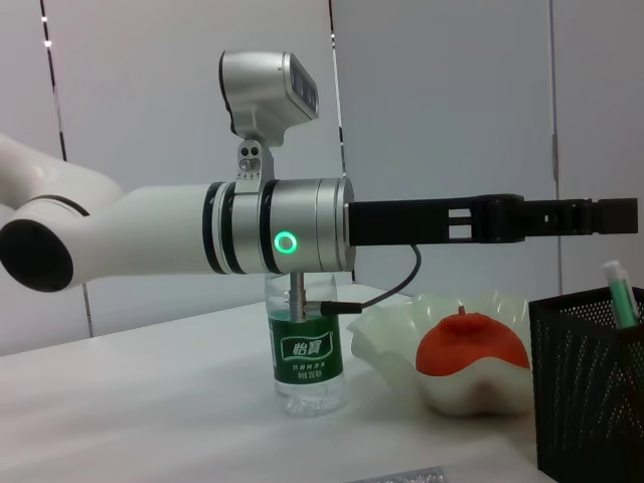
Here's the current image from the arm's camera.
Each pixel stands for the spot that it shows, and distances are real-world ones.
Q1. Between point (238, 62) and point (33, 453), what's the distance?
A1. It's about 35 centimetres.

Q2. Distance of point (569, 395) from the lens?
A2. The camera is 35 centimetres from point (569, 395).

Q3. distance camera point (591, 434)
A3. The depth is 34 centimetres.

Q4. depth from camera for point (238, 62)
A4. Roughly 35 centimetres.

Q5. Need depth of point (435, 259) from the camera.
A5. That's 83 centimetres.

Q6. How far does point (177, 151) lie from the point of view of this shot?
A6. It's about 87 centimetres away.

